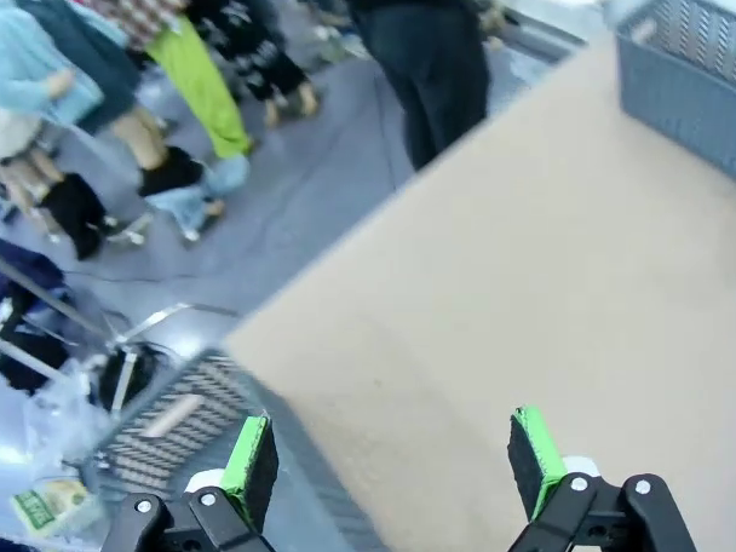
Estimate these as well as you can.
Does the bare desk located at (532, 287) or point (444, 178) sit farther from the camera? Point (444, 178).
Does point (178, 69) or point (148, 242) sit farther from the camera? Point (148, 242).
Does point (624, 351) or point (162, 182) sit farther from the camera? Point (162, 182).
